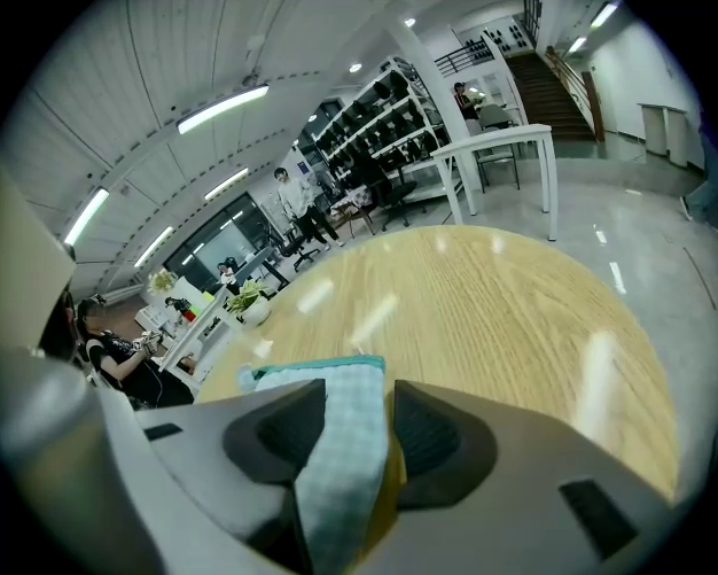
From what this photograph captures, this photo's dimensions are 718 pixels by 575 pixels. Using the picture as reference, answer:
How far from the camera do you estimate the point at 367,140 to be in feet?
7.113

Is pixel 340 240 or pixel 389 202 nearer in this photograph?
pixel 389 202

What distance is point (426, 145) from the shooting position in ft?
5.663

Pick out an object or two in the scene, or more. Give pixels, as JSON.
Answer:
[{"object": "pouch", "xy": [334, 456]}]

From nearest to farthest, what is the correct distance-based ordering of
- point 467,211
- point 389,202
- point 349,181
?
point 467,211
point 389,202
point 349,181

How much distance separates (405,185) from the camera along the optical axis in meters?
2.108

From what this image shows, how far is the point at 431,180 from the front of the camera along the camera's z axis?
2.490 meters

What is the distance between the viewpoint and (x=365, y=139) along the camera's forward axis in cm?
216.0

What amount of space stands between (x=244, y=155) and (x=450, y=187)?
14.782ft

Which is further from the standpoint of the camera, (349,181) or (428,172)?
(349,181)

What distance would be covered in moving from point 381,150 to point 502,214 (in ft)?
5.997

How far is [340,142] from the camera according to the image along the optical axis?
2447mm

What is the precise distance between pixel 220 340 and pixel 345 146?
3072 millimetres

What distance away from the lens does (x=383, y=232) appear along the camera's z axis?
2.493 metres

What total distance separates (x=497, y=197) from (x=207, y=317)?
2.944 meters

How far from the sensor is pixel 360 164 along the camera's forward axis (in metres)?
2.091

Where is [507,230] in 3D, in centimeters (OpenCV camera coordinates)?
(130.2, -51.7, 121.1)

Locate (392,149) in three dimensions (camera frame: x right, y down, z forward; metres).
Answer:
(0.469, -1.929, 2.045)
